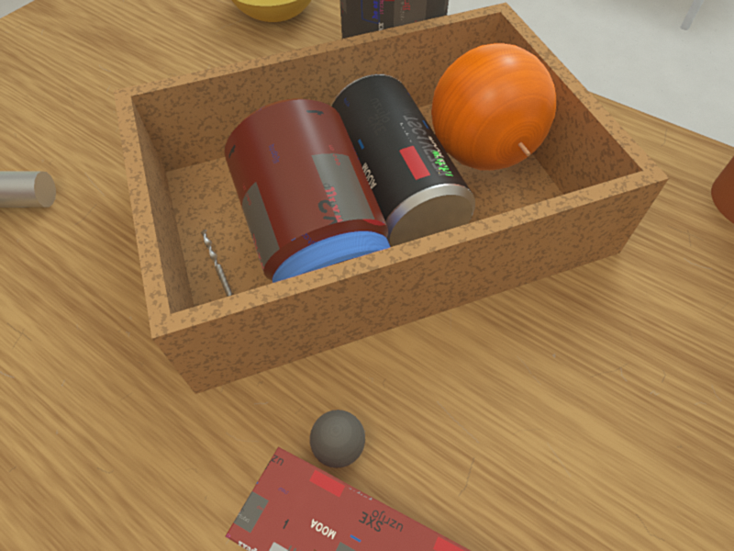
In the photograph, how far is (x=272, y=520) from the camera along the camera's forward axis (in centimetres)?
24.5

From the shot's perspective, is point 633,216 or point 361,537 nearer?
point 361,537

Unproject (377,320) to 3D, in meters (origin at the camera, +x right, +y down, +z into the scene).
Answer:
(0.006, 0.027, 0.326)

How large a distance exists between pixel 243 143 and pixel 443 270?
0.449 feet

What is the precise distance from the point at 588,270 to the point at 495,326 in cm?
8.2

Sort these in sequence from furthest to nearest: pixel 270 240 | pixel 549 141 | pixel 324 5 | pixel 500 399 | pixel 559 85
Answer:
pixel 324 5 > pixel 549 141 > pixel 559 85 > pixel 500 399 > pixel 270 240

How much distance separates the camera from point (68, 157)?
17.05 inches

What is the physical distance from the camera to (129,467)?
0.297 metres

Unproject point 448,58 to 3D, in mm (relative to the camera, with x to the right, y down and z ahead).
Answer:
(65, -174, 426)

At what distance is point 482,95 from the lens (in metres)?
0.319

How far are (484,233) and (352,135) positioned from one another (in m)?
0.126

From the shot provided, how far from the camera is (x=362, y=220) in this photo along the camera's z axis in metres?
0.292

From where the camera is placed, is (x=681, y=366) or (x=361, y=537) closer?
(x=361, y=537)

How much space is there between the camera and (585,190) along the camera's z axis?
307 mm

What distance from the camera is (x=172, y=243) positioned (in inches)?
13.36

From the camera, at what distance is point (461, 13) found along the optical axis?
40.8 cm

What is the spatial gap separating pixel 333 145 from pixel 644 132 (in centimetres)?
28.7
